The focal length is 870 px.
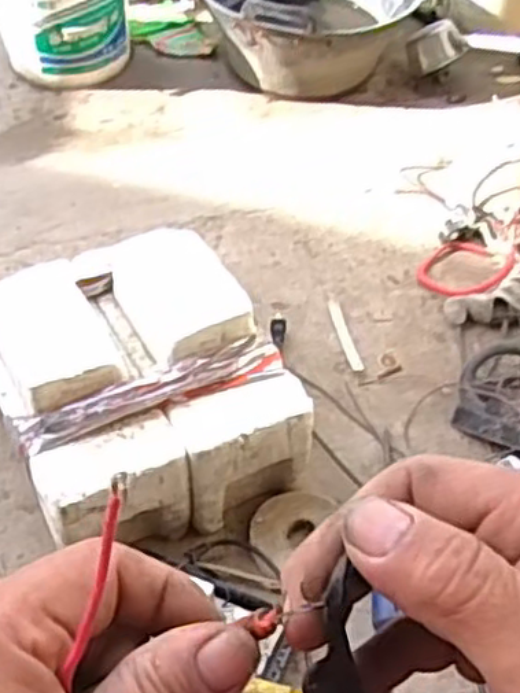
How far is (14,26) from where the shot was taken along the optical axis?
1368 millimetres

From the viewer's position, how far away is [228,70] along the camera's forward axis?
1.469 metres

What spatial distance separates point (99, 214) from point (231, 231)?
0.180 metres

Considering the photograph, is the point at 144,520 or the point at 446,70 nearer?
the point at 144,520

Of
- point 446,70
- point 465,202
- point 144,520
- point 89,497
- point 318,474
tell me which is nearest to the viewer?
point 89,497

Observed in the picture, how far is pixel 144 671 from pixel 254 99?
4.259 ft

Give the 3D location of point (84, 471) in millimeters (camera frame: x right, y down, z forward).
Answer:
(-150, 107, 731)

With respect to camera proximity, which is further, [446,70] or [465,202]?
[446,70]

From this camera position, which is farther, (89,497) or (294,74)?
(294,74)

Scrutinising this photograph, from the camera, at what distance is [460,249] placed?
3.700ft

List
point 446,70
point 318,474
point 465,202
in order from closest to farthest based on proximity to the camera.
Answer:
point 318,474, point 465,202, point 446,70

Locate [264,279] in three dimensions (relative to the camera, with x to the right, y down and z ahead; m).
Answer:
(0.004, -0.082, 1.094)

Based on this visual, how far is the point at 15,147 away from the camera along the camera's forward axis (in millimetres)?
1330

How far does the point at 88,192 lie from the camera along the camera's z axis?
3.946 feet

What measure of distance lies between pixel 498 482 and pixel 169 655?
0.098 metres

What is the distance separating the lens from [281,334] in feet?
3.352

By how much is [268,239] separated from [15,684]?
0.973 meters

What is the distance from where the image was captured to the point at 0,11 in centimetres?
137.1

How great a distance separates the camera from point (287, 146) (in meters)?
1.304

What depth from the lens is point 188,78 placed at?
4.805ft

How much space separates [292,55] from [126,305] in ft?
2.181

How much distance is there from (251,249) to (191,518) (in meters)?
0.438

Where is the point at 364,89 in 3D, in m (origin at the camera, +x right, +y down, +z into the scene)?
(0.165, -0.407, 1.442)
